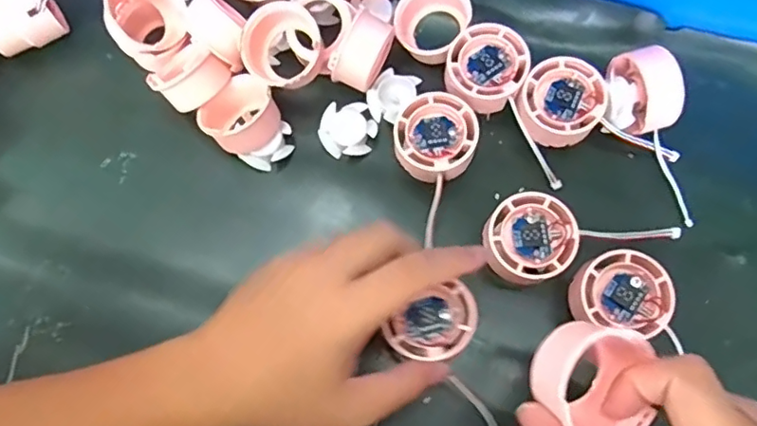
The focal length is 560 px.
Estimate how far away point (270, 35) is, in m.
0.362
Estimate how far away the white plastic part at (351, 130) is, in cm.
39.5
